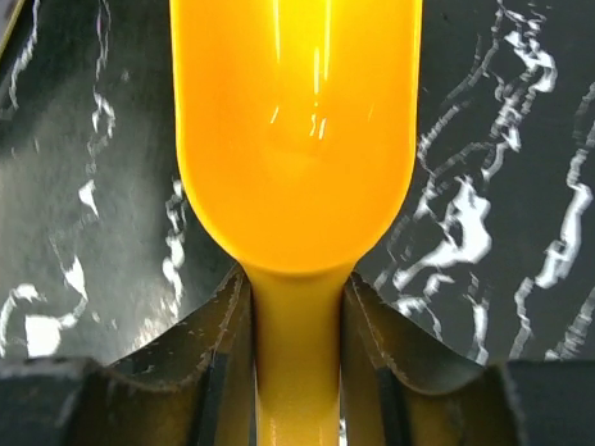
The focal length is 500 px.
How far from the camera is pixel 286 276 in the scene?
118 millimetres

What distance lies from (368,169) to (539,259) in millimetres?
163

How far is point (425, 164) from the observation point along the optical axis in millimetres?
219

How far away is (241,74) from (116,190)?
0.364 ft

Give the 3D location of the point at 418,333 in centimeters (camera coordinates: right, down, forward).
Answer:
(2.2, 2.0, 9.3)

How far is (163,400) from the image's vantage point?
50 millimetres

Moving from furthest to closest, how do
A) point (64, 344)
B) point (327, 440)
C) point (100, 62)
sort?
1. point (64, 344)
2. point (100, 62)
3. point (327, 440)

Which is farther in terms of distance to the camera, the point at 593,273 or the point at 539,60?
the point at 593,273

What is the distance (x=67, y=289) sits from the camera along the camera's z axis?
0.674 ft

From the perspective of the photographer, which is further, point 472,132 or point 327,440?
point 472,132

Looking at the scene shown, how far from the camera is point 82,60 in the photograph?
0.187 m

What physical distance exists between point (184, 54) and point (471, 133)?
0.151m

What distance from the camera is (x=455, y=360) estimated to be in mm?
79

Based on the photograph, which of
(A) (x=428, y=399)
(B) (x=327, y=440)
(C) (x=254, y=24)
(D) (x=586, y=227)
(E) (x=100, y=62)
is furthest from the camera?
(D) (x=586, y=227)

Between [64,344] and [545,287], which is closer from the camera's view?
[64,344]

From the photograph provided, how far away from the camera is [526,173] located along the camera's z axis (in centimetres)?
22.8

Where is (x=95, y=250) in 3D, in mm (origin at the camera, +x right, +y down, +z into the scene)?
(-82, 11, 204)

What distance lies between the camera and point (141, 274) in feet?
0.686

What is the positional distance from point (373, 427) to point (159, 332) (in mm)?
156

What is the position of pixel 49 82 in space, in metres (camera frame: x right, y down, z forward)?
(-0.093, -0.053, 0.187)

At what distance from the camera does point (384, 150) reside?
0.114 metres

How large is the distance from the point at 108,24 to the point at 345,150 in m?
0.123

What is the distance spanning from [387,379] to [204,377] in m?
0.026
